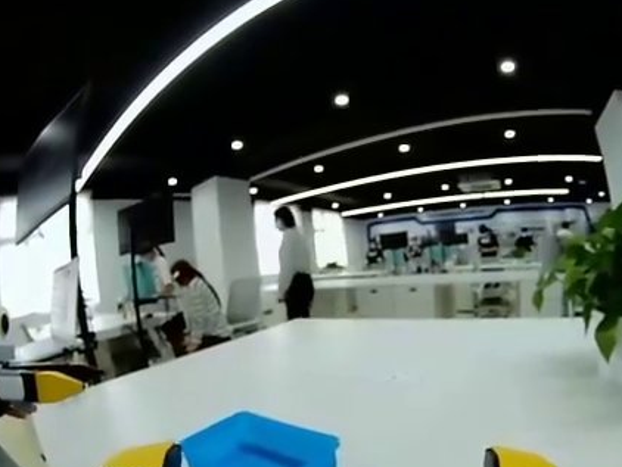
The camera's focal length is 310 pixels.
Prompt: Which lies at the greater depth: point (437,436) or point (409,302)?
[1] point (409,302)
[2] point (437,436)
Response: 1

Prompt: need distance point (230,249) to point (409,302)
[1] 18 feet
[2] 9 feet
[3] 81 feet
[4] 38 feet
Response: 2

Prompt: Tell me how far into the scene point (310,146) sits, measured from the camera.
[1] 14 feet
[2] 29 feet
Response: 1

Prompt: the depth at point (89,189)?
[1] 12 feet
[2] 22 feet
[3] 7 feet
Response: 1

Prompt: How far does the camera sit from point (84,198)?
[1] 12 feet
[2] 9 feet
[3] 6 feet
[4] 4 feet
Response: 1

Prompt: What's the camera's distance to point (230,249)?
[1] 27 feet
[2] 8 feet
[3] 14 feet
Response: 3

